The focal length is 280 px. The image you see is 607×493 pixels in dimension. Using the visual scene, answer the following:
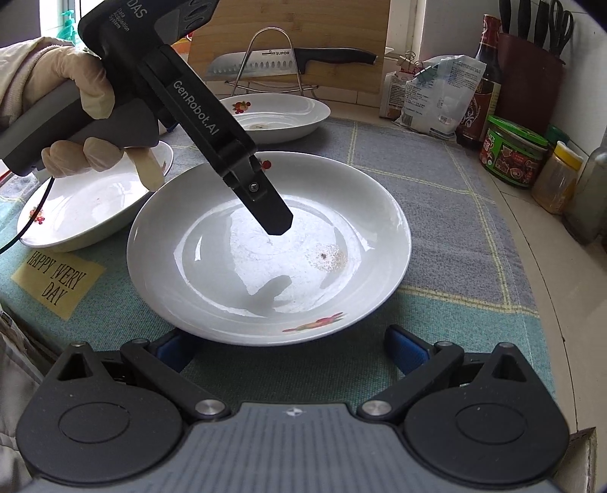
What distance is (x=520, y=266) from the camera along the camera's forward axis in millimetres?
190

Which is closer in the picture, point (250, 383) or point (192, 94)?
point (192, 94)

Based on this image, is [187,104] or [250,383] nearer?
[187,104]

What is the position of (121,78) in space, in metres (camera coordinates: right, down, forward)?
(-0.088, -0.094, 0.103)

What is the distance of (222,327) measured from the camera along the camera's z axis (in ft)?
0.438

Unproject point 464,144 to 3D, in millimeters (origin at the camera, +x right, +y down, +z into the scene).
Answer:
(278, -189, 374)

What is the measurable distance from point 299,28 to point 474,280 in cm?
44.5

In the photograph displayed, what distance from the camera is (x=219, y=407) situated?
0.184 feet

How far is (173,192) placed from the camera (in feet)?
0.644

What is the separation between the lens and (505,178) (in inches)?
11.78

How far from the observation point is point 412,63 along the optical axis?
36.1 centimetres

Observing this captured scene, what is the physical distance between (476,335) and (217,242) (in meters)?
0.184

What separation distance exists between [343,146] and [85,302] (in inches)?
12.27

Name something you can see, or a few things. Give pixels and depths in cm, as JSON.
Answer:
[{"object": "mat", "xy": [436, 197], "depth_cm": 25.2}]

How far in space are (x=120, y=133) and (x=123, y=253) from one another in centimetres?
9.5

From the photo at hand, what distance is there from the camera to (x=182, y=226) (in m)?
0.193

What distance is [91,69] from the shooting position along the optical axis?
0.289 ft
